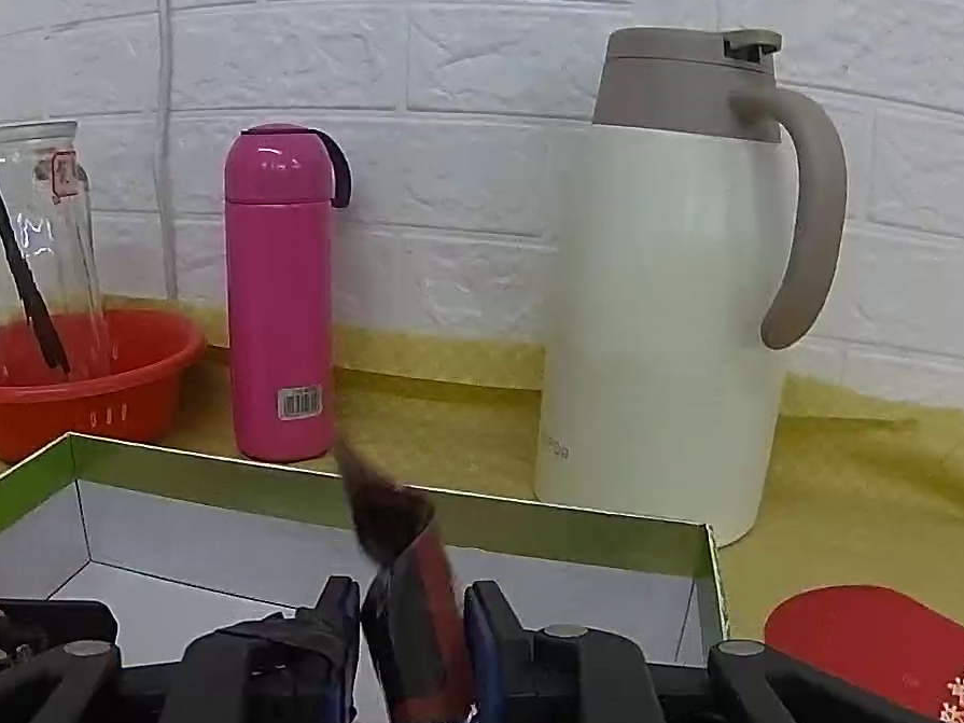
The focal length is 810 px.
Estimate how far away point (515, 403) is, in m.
0.519
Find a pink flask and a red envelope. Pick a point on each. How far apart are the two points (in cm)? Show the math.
Pink flask: at (289, 175), depth ≈ 43.9 cm
Red envelope: at (869, 637), depth ≈ 31.2 cm
Offset in the image plane ≈ 36.4 cm
Depth offset = 43.9 - 31.2 = 12.7 cm
Distance = sqrt(offset in the image plane^2 + depth offset^2) = sqrt(36.4^2 + 12.7^2) = 38.6 cm
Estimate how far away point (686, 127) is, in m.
0.342
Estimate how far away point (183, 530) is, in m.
0.341
